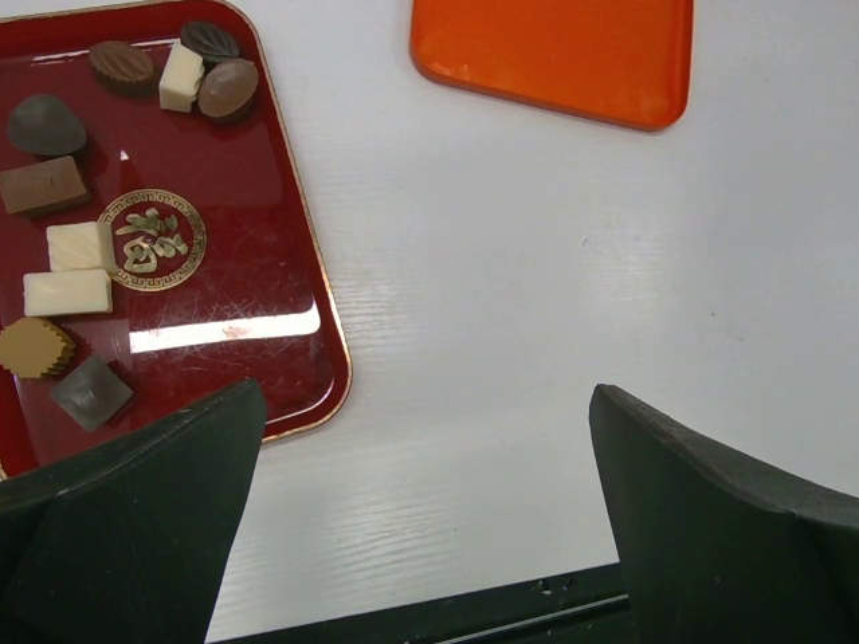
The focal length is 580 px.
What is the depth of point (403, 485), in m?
0.32
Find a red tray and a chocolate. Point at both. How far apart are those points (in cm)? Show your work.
Red tray: pixel (243, 322), depth: about 31.0 cm
Chocolate: pixel (46, 130), depth: about 28.2 cm
Difference across the image: about 12.9 cm
Depth difference = 31.0 - 28.2 = 2.8 cm
Distance = sqrt(difference across the image^2 + depth difference^2) = sqrt(12.9^2 + 2.8^2) = 13.2 cm
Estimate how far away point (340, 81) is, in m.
0.34
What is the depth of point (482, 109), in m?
0.36
